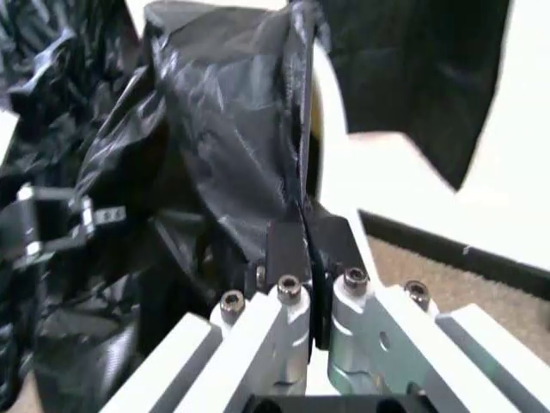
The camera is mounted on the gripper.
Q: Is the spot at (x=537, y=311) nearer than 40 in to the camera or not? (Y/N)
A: Y.
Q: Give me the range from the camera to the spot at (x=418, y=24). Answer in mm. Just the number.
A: 365
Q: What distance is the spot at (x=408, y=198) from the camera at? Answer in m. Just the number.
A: 0.547
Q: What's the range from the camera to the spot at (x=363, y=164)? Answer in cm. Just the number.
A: 56.3
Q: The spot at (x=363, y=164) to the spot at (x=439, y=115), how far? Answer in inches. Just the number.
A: 7.4
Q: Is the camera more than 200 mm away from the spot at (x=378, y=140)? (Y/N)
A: Y.
